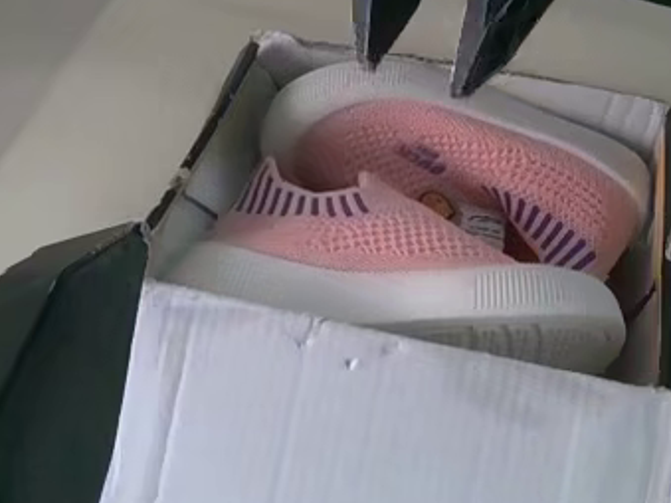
### If I'm looking through this camera, how far away is the spot at 539,355 (centimeters)? No need to be exact.
26

### Based on this photo, what's the distance between the spot at 539,355 and the spot at 658,137 (centimeters)? No need to be exact.
10

### I need to know which is nearer the camera, the spot at 464,367 or the spot at 557,252.
spot at 464,367

### Compute the depth of the spot at 658,137 in camera coordinates. (in centimeters) No need to be exact.
29

### Could you estimate how far the spot at 381,208 is from the camera (centimeters)? No need to be exact.
28

### Estimate the distance from the camera to the spot at 604,313. (in centimeters) No need to be exact.
26

### Is the spot at 420,391 more distant from the camera than 53 cm? Yes or no?
No.

